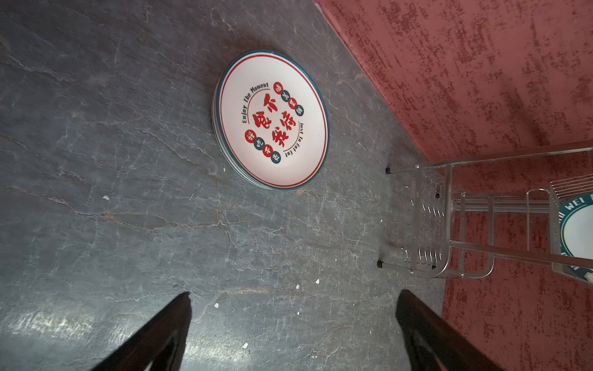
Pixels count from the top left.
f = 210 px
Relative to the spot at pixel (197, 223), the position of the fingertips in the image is lower.
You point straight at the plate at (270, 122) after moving 3.7 centimeters left and 2.0 centimeters up.
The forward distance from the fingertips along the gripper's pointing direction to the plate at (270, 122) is 27.1 centimeters.
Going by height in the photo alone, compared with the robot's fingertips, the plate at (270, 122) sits higher.
